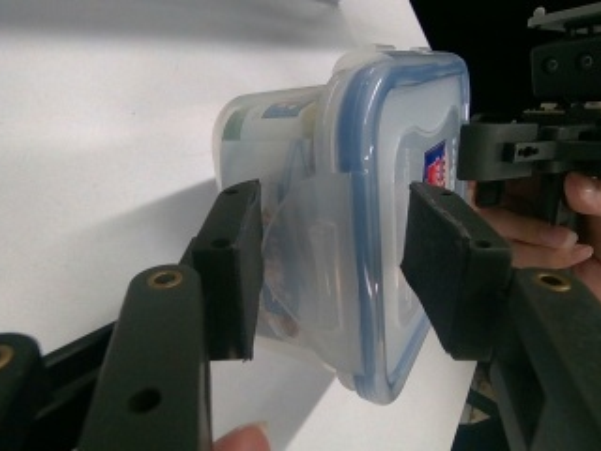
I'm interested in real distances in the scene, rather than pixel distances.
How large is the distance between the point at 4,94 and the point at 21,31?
2.5cm

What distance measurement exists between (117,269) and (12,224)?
30 mm

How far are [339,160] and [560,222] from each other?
0.187m

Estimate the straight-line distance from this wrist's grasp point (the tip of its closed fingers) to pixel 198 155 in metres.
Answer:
0.078

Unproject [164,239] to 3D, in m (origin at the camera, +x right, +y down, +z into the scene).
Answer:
(-0.047, 0.005, 0.141)

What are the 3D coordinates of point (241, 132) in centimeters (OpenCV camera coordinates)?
(-1.7, -2.7, 11.9)

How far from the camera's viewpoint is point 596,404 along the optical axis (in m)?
0.045

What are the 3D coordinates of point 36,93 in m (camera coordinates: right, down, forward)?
(-0.080, -0.040, 0.124)

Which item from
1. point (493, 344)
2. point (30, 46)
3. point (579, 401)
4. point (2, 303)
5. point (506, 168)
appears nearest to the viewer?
point (579, 401)

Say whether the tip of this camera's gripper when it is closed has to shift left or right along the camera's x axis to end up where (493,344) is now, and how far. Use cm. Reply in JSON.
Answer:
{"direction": "right", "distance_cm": 3.0}

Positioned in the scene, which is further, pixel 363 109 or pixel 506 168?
pixel 506 168

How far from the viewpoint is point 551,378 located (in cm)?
5.3

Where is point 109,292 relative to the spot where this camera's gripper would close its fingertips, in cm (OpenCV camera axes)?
(-6.3, 2.4, 1.4)

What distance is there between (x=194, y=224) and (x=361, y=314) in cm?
8.0

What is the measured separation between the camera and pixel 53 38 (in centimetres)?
13.4

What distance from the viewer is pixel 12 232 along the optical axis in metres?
0.108

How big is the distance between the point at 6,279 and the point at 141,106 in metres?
0.077

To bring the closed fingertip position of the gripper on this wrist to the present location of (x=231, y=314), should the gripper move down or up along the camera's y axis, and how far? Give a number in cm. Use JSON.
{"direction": "down", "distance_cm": 2.2}

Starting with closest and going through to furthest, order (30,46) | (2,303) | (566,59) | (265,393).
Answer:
(2,303) → (30,46) → (265,393) → (566,59)

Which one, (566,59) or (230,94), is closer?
(230,94)

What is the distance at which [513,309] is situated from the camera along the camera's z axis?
0.221 ft

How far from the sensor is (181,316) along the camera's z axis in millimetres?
64

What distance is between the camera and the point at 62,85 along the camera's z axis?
0.431ft

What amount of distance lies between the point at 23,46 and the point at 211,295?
4.23 inches

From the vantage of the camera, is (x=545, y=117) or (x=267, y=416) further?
(x=545, y=117)

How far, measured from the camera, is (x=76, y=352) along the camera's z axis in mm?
69

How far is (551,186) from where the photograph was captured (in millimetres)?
211
